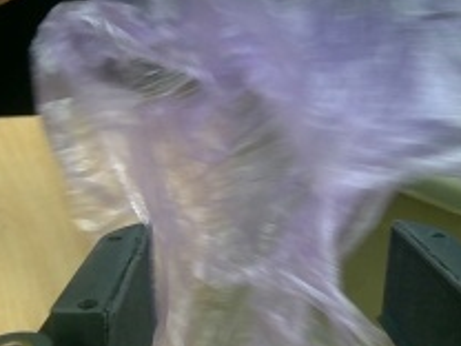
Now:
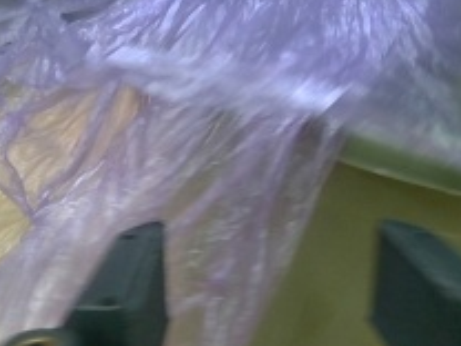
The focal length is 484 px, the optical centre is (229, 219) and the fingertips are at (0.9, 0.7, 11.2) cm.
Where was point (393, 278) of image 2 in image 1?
[407, 279]
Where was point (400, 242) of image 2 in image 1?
[417, 243]
